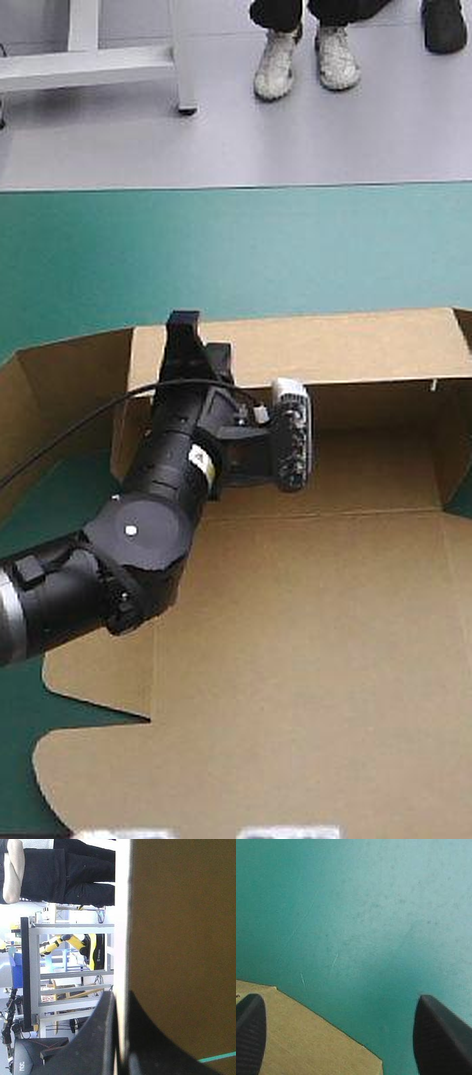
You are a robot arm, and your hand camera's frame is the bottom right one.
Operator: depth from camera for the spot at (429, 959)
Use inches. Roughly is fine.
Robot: Around 10 in
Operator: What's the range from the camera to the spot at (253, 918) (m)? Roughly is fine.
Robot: Around 0.29 m
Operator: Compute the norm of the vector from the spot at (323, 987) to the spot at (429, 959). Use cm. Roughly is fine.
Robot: Around 9 cm
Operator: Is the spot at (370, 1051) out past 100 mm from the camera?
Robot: Yes
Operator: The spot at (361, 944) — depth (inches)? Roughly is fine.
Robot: Around 11 in
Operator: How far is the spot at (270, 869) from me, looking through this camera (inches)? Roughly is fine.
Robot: Around 11 in
